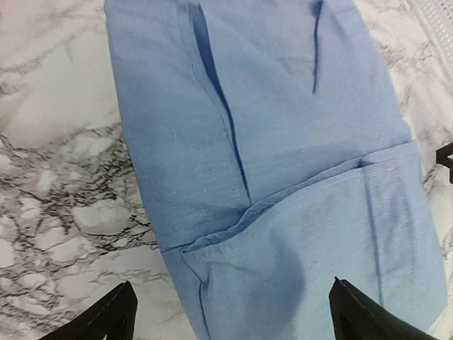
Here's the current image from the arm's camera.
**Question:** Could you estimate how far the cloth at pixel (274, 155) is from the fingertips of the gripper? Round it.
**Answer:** 9 centimetres.

